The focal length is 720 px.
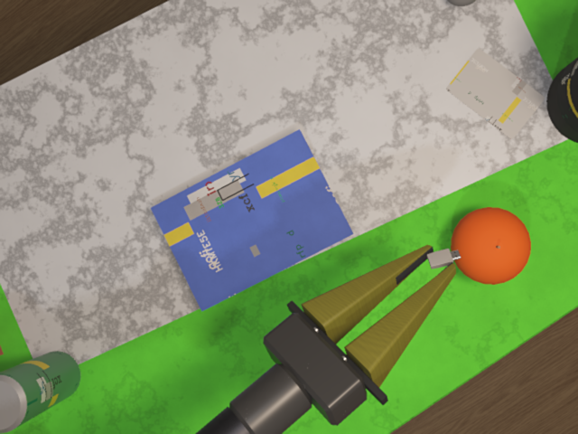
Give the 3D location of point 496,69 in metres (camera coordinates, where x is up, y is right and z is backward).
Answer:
(0.152, 0.213, -0.740)

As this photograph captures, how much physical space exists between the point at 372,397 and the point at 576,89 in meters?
0.362

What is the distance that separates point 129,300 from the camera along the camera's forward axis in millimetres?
778

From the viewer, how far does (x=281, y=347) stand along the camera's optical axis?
55.5cm

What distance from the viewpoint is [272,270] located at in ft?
2.449

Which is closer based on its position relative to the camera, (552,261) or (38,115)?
(552,261)

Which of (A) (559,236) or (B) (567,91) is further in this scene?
(A) (559,236)

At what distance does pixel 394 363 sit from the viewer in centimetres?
55.8

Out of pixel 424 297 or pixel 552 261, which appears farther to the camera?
pixel 552 261

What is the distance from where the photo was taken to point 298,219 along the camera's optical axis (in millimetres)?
744

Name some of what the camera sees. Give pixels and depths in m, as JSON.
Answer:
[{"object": "can", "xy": [36, 387], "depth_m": 0.677}, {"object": "plug", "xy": [442, 258], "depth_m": 0.589}, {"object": "card", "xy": [495, 93], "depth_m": 0.740}, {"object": "book", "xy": [251, 220], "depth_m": 0.749}]

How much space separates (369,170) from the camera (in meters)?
0.753

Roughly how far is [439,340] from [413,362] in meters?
0.035

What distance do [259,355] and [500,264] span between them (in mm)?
267

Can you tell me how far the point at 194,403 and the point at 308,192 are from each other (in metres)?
0.257

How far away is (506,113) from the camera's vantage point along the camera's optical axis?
0.738 metres

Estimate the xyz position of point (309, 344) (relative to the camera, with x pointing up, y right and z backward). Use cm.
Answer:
(-9.8, 1.6, -55.1)

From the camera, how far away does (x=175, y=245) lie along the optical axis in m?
0.757
